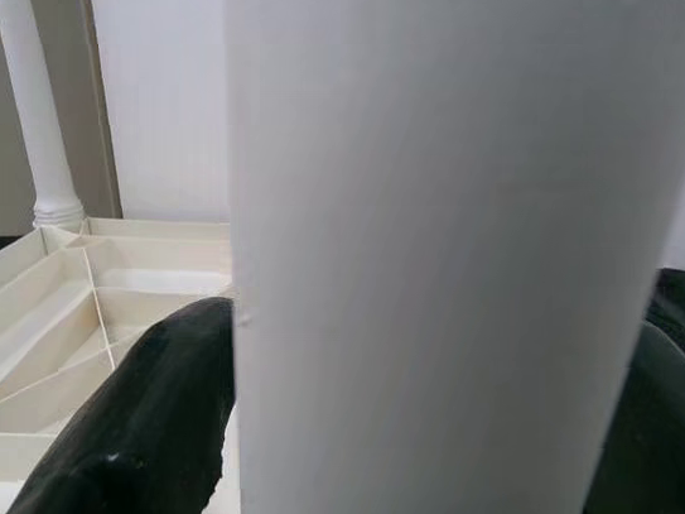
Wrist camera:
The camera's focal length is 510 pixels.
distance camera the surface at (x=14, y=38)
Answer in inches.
About 18.6 inches from the camera.

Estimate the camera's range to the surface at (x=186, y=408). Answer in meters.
Roughly 0.063 meters.

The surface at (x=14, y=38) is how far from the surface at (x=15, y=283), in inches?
Roughly 9.0 inches in a straight line.

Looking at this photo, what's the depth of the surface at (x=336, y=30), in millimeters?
About 57 millimeters from the camera.

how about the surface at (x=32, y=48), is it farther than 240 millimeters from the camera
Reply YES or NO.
YES.

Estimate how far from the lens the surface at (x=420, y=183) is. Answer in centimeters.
Roughly 5.8 centimeters.

